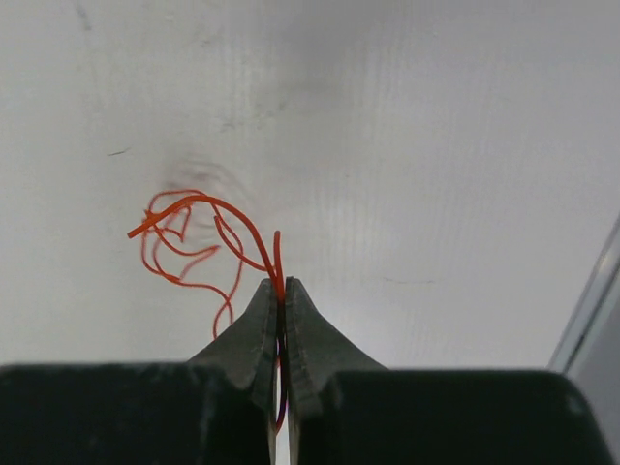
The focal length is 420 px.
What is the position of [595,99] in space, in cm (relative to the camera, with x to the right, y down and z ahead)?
(13.9, -6.5, 21.1)

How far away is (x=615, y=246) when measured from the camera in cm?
24.9

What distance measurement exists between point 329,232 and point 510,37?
5.17 inches

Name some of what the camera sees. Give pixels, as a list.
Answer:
- thin orange-red wire (208,200)

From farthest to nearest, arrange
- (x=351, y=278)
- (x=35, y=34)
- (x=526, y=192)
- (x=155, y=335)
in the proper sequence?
(x=155, y=335)
(x=351, y=278)
(x=526, y=192)
(x=35, y=34)

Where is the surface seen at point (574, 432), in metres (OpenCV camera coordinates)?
(0.019, 0.014, 0.031)

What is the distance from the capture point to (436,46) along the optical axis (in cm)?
20.1

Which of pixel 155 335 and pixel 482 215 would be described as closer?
pixel 482 215

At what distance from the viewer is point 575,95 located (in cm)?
21.0

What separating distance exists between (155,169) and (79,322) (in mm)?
137

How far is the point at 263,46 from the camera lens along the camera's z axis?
7.94 inches

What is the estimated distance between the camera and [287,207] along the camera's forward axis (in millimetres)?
242

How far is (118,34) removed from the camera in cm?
19.9

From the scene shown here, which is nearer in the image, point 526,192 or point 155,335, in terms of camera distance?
point 526,192

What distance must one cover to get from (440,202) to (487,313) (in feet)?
0.288

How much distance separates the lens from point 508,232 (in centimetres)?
24.6

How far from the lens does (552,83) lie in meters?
0.208

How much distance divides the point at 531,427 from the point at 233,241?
231 millimetres
